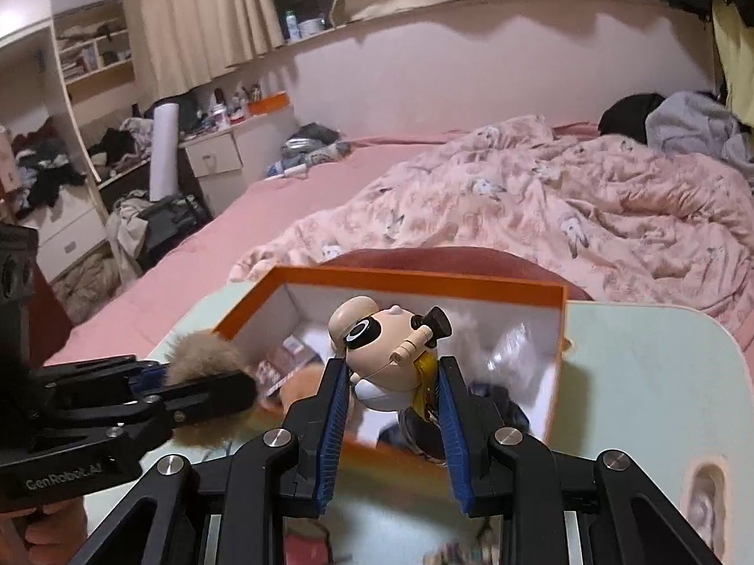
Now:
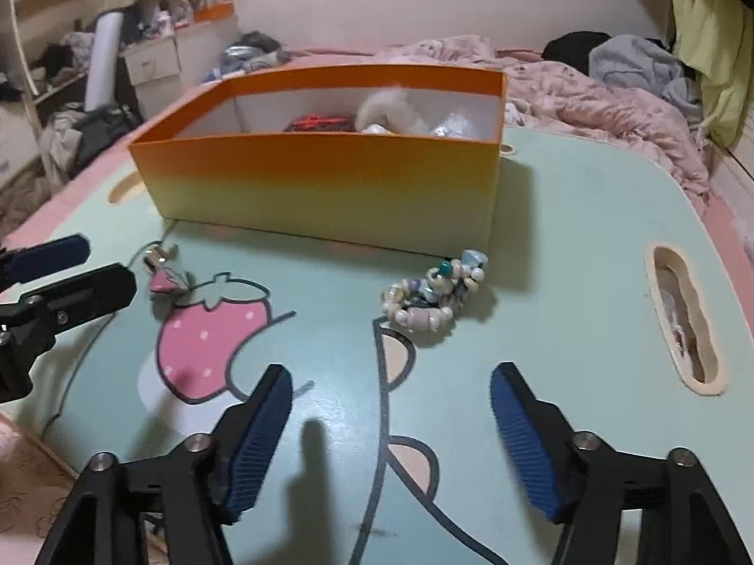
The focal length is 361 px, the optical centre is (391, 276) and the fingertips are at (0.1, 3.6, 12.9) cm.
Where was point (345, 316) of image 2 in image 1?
out of view
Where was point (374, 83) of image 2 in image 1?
[434, 291]
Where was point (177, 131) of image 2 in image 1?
[241, 326]
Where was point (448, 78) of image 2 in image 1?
[508, 289]
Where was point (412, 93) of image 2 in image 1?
[474, 308]
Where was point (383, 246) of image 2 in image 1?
[435, 498]
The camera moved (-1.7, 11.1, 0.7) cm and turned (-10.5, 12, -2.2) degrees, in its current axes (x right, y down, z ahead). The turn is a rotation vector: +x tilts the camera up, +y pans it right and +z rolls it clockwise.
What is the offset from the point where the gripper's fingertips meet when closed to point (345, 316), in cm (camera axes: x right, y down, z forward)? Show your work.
Match in image 1: out of view, so can't triangulate
Depth by eye ≈ 16.7 cm
Right of the camera = (x − centre x) × depth ÷ focal length = (345 − 391) × 16.7 ÷ 361 = -2.1 cm
Down from the camera = (y − centre y) × depth ÷ focal length = (316 − 276) × 16.7 ÷ 361 = 1.9 cm
Offset = (right, down, depth) − fingertips = (-2.1, 1.9, 16.7) − (0.1, 3.6, 12.9) = (-2.2, -1.7, 3.8) cm
Between the fingers? no
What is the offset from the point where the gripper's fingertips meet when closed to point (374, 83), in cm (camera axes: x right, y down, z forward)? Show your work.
Match in image 1: (434, 291)
Lens distortion: too large to triangulate
Depth by eye ≈ 24.6 cm
Right of the camera ≈ -1.3 cm
Down from the camera ≈ -14.7 cm
Offset = (right, down, depth) − fingertips = (-1.3, -14.7, 24.6) − (0.1, 3.6, 12.9) = (-1.4, -18.3, 11.7) cm
Between the fingers? no
